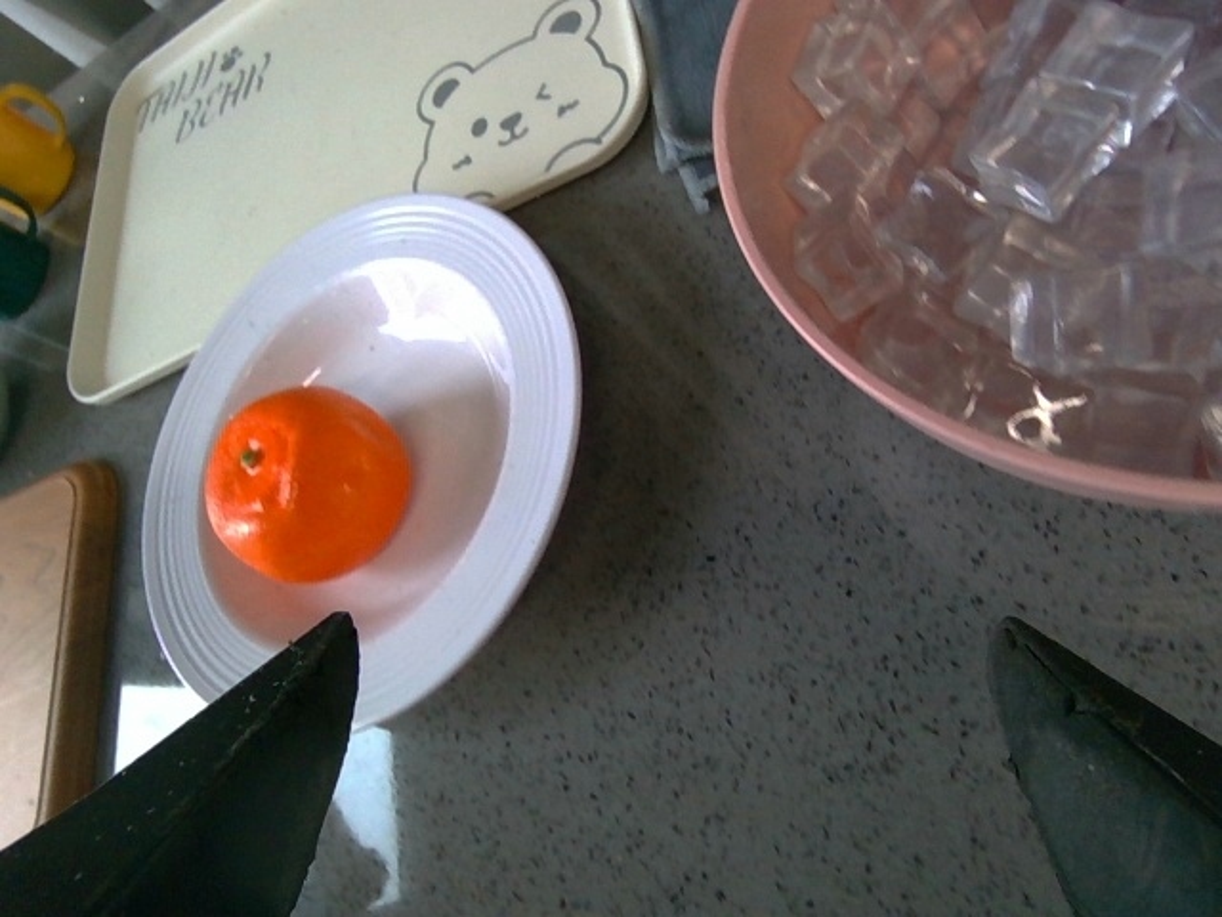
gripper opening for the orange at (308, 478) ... 6.9 cm
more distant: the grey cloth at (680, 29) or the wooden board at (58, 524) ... the wooden board
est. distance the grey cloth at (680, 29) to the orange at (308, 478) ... 22.7 cm
